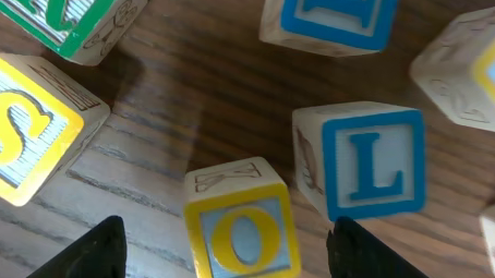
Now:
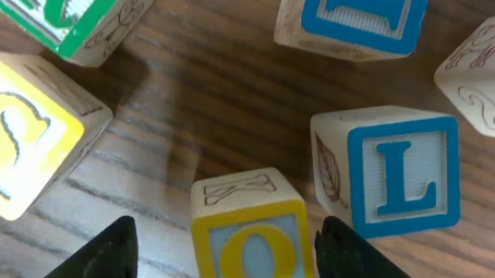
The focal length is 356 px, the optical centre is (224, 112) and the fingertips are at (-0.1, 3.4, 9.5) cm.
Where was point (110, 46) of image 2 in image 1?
[107, 46]
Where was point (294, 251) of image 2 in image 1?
[279, 230]
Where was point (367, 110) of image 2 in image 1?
[343, 105]
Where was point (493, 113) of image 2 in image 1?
[462, 104]
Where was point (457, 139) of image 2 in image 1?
[423, 130]
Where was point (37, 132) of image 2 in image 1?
[41, 126]
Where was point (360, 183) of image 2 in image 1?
[333, 171]
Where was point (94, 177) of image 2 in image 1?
[93, 168]
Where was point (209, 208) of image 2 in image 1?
[200, 194]
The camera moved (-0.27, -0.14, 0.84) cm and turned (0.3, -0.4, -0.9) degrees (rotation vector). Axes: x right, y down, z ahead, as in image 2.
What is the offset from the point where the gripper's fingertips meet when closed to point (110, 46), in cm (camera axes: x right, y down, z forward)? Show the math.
Match in image 1: (107, 46)
Lens distortion: small
With the camera's turn undone = (107, 46) rotated by (-0.3, 0.4, 0.9) degrees = (111, 46)
Disparity in x = 111 - 110 = 1 px, too small to triangulate
Estimated depth ~ 10.3 cm
Right of the camera = (x - centre x) * depth / focal length = (110 - 224) * 10.3 / 356 = -3.3 cm
Down from the camera = (y - centre y) * depth / focal length = (46 - 112) * 10.3 / 356 = -1.9 cm
Offset = (right, down, depth) - fingertips = (-3.3, -1.9, 10.3) - (-0.1, 3.4, 9.5) = (-3.2, -5.3, 0.8) cm
Is that point where the fingertips would close? no
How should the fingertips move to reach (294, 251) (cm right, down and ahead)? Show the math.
Match in image 1: (279, 230)
Lens distortion: small
With the camera's turn undone = (279, 230) rotated by (-0.3, 0.4, 0.9) degrees = (280, 233)
Disparity in y = 233 - 251 = -18 px
Pixels from centre = 233 - 112 = 121 px
Depth = (focal length * move down - pixels from centre * move ahead) / disparity = (356 * (-0.14) - 121 * 0.84) / (-18) = (-49.84 - 101.64) / (-18) = -151.48 / (-18) = 8.4 cm
Right of the camera = (x - centre x) * depth / focal length = (294 - 224) * 8.4 / 356 = 1.7 cm
Down from the camera = (y - centre y) * depth / focal length = (251 - 112) * 8.4 / 356 = 3.3 cm
Offset = (right, down, depth) - fingertips = (1.7, 3.3, 8.4) - (-0.1, 3.4, 9.5) = (1.8, -0.1, -1.1) cm
Is that point where the fingertips would close? yes
